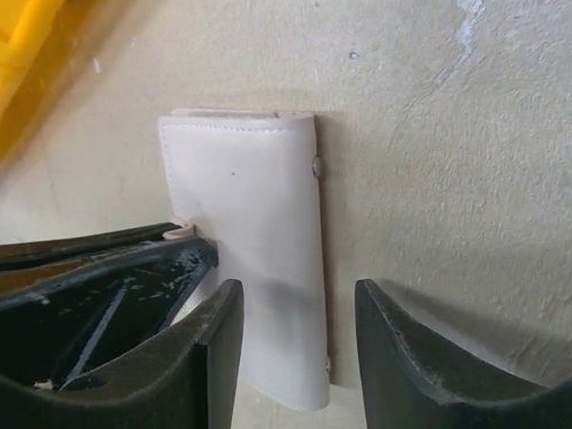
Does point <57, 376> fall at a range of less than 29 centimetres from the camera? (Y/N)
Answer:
Y
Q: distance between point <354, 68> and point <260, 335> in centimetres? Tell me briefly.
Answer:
Around 10.1 centimetres.
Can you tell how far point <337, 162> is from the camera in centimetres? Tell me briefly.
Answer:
About 15.6 centimetres from the camera.
